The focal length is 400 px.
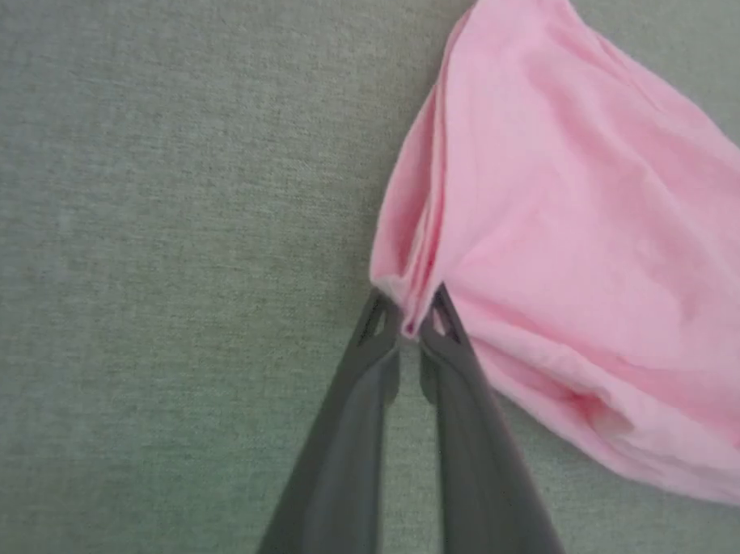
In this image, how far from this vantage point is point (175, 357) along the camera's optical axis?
112mm

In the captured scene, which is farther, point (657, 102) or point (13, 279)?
point (657, 102)

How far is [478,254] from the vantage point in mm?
132

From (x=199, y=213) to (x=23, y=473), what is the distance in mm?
78

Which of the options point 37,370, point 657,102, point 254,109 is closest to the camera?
point 37,370

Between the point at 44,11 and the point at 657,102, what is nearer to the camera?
the point at 44,11

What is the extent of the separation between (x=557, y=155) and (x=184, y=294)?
13.9 cm

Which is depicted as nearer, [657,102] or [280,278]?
[280,278]

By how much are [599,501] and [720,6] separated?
26.0 centimetres

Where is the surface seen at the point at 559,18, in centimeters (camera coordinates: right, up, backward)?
(7.7, 10.6, -15.3)

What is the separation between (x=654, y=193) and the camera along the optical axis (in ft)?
0.498

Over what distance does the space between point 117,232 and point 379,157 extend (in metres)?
0.080

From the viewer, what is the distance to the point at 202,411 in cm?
11.2

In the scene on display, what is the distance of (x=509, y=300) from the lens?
13.4 cm

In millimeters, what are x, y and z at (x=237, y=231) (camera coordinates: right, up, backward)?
(-39, 14, -119)

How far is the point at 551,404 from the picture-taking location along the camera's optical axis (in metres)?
0.136

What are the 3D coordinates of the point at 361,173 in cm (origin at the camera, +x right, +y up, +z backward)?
(-0.3, 3.4, -13.0)

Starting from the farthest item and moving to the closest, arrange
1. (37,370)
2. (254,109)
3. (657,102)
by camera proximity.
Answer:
(657,102), (254,109), (37,370)

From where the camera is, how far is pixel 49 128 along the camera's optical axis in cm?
11.2

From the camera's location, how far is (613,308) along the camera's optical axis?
14.7cm

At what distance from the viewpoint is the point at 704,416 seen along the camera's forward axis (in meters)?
0.155

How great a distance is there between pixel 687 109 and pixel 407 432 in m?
0.185

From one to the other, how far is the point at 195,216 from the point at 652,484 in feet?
0.613
